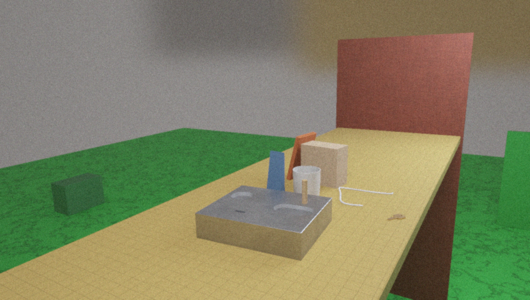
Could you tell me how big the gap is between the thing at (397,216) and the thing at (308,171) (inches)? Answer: 7.0 inches
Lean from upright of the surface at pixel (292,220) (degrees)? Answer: 90 deg
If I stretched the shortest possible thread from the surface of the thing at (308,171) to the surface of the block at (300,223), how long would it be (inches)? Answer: 3.3 inches
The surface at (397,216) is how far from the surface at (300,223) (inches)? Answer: 9.9 inches
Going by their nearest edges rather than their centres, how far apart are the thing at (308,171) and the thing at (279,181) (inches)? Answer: 1.1 inches
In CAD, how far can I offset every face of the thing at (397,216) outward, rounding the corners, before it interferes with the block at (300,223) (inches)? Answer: 4.4 inches
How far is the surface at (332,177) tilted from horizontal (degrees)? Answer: 90 deg
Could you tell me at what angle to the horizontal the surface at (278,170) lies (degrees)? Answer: 79 deg
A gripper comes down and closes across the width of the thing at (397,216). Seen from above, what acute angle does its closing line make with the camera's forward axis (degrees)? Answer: 25 deg
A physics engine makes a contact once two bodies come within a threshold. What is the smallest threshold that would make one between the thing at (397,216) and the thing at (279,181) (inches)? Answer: 9.2 inches
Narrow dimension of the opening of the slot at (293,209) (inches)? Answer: 1.7 inches
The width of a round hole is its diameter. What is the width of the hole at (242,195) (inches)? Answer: 1.8 inches
